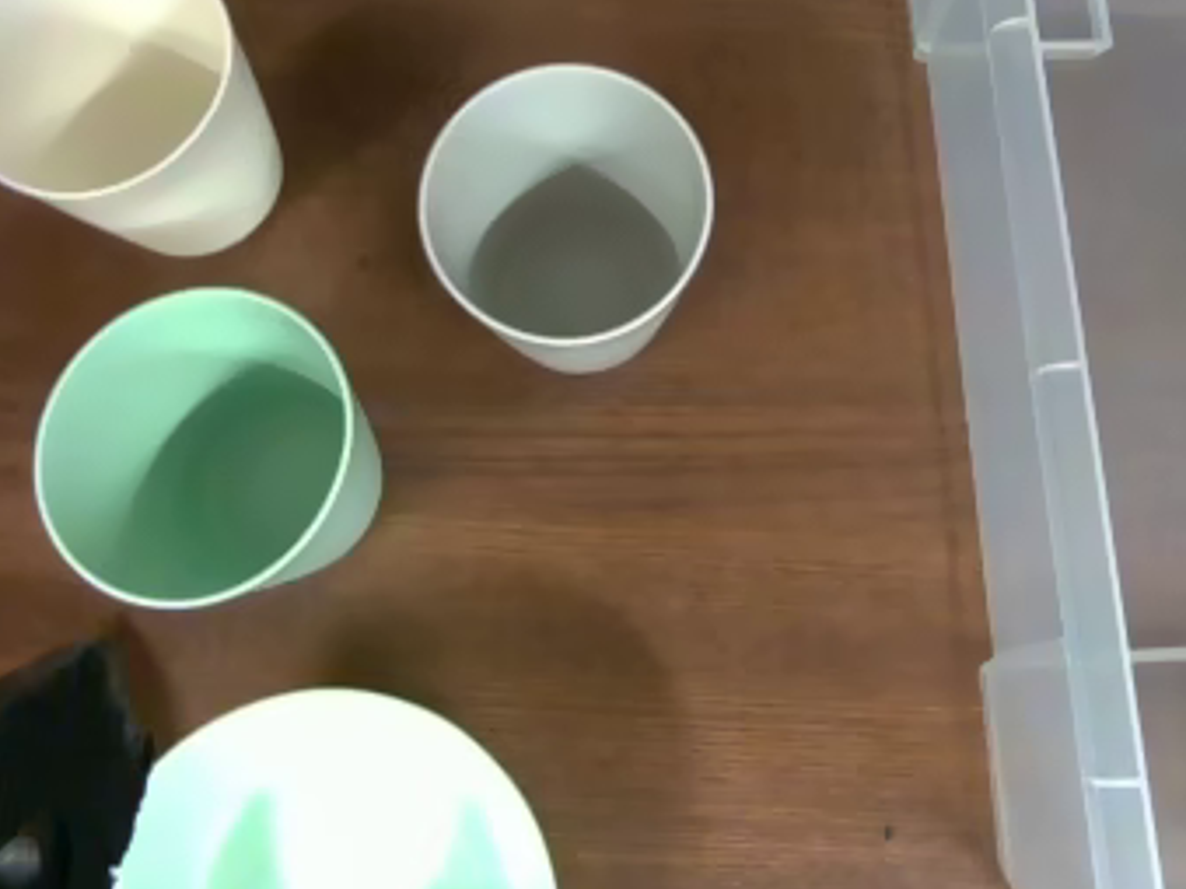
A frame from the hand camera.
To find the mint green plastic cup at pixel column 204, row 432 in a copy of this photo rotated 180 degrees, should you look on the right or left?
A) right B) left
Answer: A
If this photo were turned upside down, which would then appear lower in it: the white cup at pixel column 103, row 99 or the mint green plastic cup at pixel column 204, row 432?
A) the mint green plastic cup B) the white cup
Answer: B
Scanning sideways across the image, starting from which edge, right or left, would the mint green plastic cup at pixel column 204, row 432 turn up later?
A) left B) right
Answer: B
